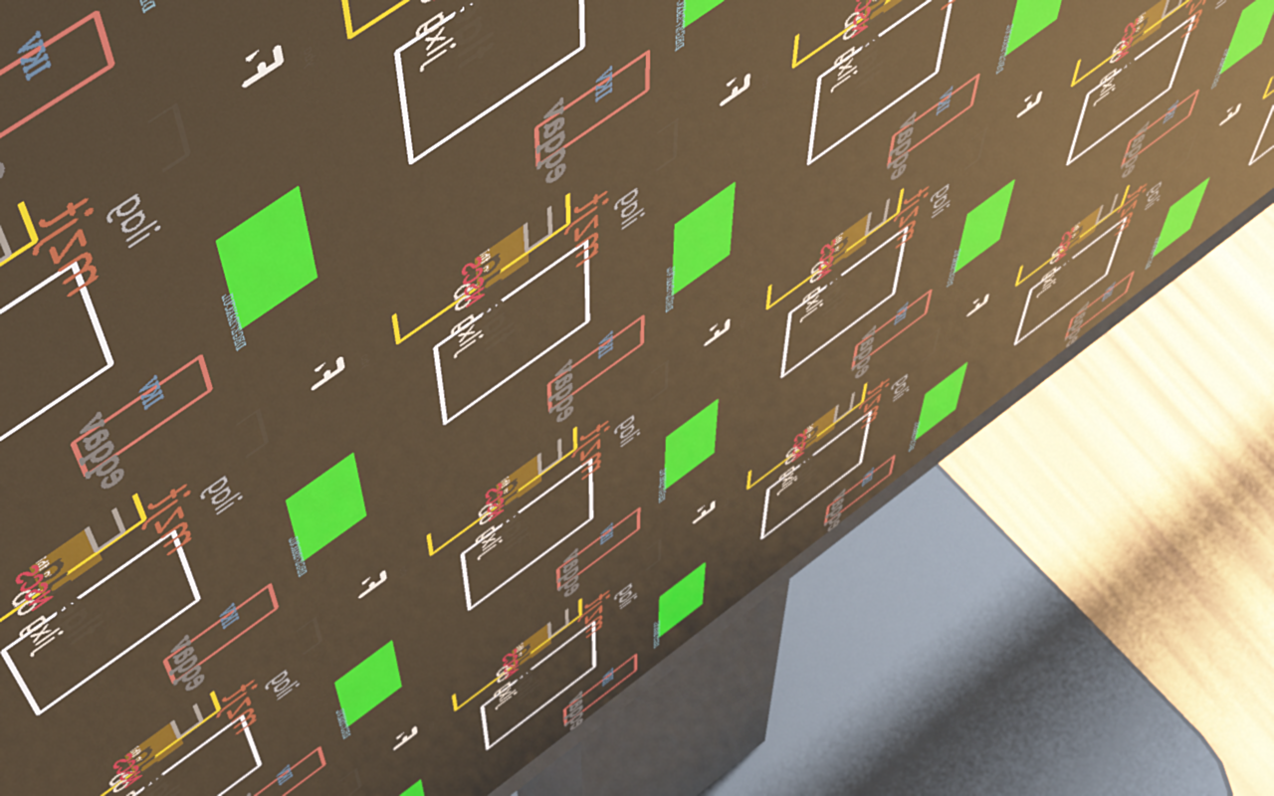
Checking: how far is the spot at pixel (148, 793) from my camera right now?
0.351m.
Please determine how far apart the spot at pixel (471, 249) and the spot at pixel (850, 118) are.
0.070m.
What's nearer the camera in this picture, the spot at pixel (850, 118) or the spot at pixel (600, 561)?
The spot at pixel (850, 118).
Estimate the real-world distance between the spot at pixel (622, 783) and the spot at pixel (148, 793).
0.214m.
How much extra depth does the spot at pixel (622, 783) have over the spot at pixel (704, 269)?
0.205m.
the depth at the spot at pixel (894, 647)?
0.623m.
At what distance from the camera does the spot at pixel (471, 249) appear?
0.297m.
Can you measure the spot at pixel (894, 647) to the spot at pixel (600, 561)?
0.229m.
